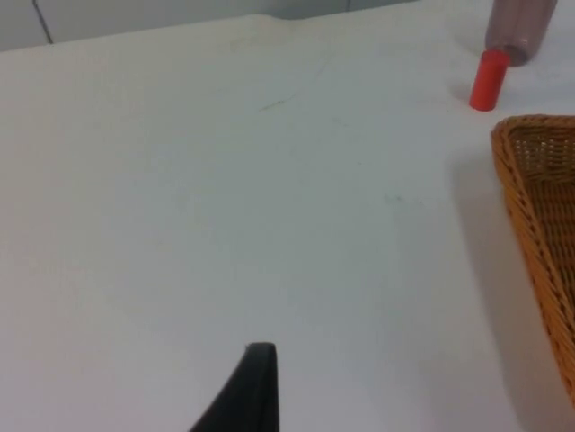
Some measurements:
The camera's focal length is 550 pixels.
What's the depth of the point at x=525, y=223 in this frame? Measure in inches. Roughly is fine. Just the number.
17
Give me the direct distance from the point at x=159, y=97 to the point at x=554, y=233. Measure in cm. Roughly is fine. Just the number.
44
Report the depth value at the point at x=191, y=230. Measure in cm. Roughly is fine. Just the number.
51
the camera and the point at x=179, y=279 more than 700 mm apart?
No.
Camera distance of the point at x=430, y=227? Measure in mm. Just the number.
515
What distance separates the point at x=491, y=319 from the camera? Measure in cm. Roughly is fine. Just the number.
45
